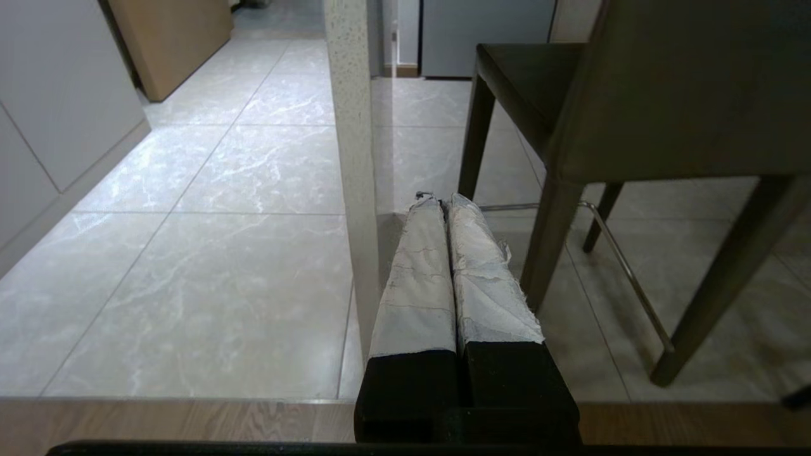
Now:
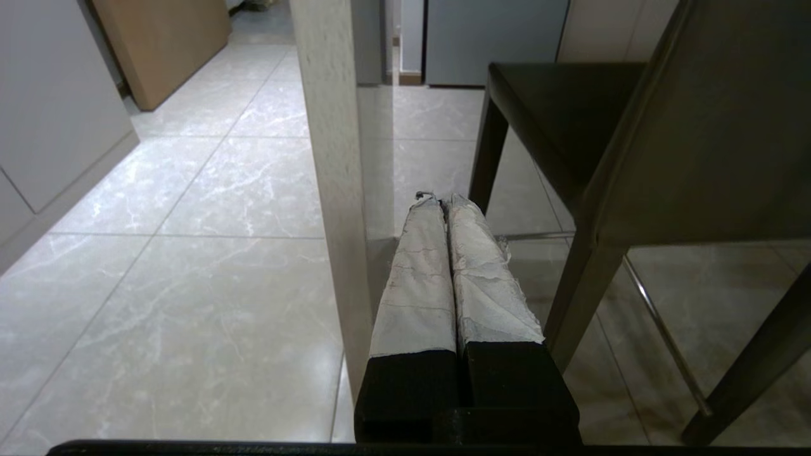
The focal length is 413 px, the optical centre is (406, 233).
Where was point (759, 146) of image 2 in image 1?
[679, 93]
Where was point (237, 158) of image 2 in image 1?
[244, 144]
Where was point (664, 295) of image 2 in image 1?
[641, 261]
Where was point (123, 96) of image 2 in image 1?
[136, 89]
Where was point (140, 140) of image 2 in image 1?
[152, 129]
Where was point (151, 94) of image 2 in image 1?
[160, 87]
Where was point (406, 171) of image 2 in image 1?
[404, 154]
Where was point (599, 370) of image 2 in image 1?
[579, 324]
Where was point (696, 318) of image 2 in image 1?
[669, 281]
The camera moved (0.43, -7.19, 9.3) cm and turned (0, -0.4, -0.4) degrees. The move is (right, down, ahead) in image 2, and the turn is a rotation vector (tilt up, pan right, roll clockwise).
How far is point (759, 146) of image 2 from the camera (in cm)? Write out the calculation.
Match in image 1: (679, 93)
Lens distortion: small
Corrected for the turn = (679, 93) rotated by (0, 0.4, 0.4) degrees = (684, 94)
Parallax in x = 684 - 759 = -75 px
Pixels from centre = 684 - 406 = 278 px
Depth = (focal length × move right - pixels from centre × move ahead) / parallax = (413 × 0.43 - 278 × 9.3) / (-75) = (177.59 - 2585.4) / (-75) = -2407.81 / (-75) = 32.1 cm
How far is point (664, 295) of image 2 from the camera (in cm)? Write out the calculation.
Match in image 1: (641, 261)
Lens distortion: small
Corrected for the turn = (641, 261) rotated by (0, 0.4, 0.4) degrees = (645, 263)
Parallax in y = 263 - 295 = -32 px
Pixels from centre = 263 - 233 = 30 px
Depth = (focal length × move down - pixels from centre × move ahead) / parallax = (413 × (-7.19) - 30 × 9.3) / (-32) = (-2969.47 - 279) / (-32) = -3248.47 / (-32) = 101.5 cm
